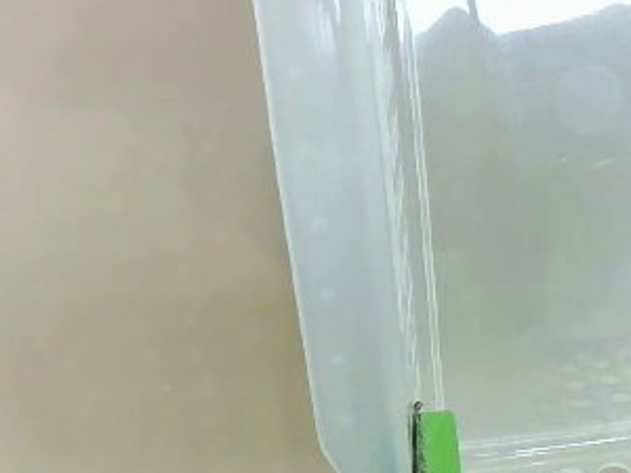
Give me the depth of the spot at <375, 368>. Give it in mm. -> ~102 millimeters
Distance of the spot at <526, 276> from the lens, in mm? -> ~182 millimeters
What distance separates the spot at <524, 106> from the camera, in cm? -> ~16.8 centimeters
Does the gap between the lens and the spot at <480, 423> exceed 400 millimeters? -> no
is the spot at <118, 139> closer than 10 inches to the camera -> yes
